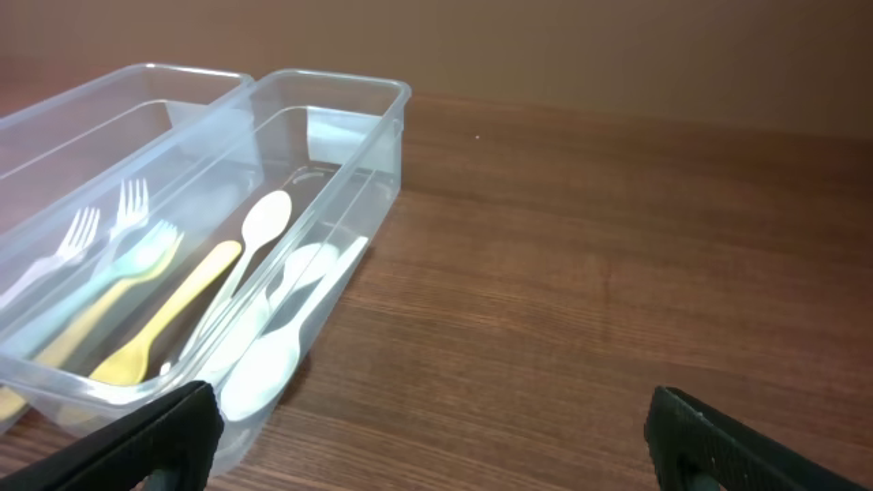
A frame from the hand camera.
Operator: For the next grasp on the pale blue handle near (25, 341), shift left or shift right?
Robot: left
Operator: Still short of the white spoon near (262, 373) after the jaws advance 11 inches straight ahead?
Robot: no
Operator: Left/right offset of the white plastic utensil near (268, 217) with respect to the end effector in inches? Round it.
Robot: 6 inches to the left
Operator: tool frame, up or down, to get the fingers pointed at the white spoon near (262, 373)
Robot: down
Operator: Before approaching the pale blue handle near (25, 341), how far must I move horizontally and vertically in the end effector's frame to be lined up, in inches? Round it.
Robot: 10 inches to the left, 4 inches down
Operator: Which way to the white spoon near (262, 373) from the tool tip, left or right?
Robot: left
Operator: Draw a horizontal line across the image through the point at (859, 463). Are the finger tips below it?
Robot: no
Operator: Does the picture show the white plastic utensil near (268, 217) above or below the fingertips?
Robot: above
